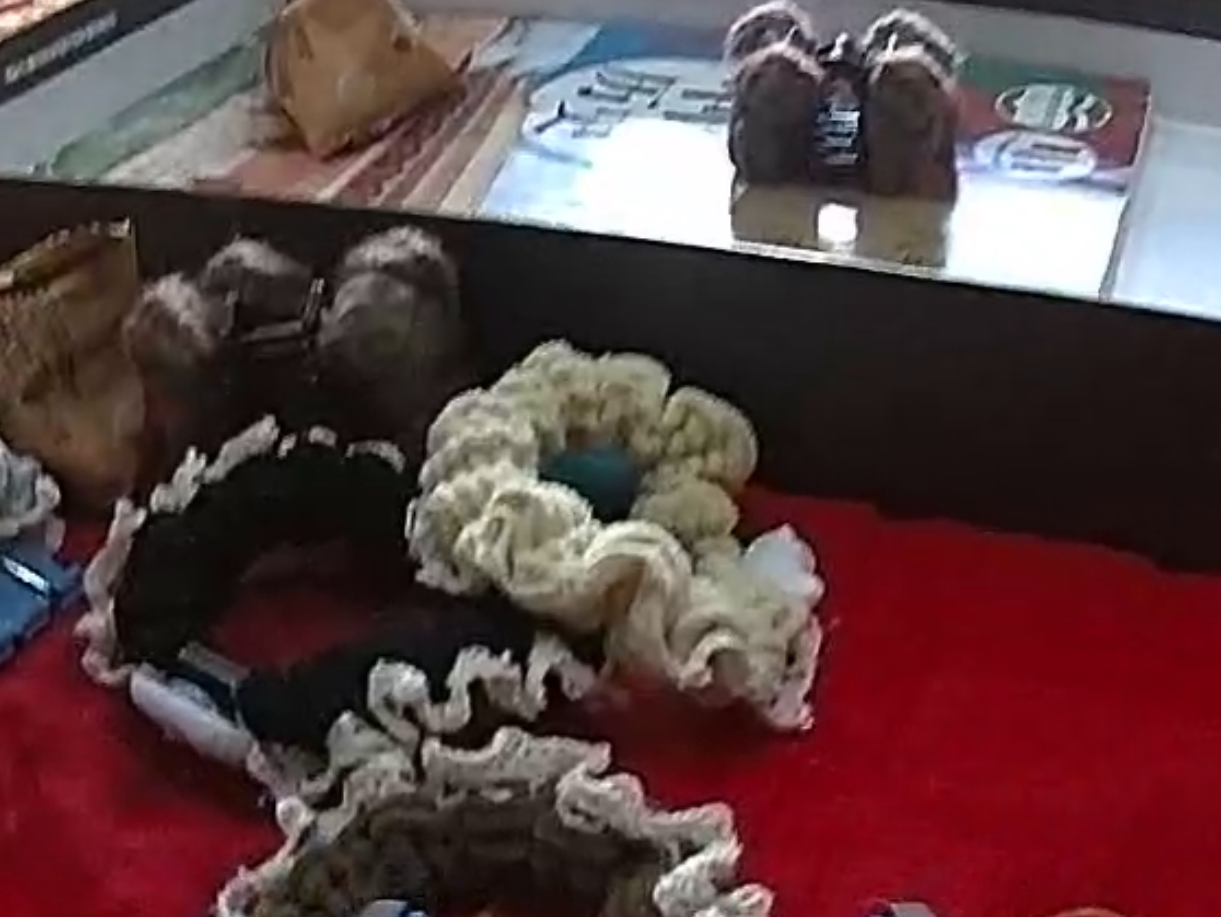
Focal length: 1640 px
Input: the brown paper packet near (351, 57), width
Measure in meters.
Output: 0.041 m
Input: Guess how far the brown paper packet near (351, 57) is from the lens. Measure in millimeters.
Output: 387 mm
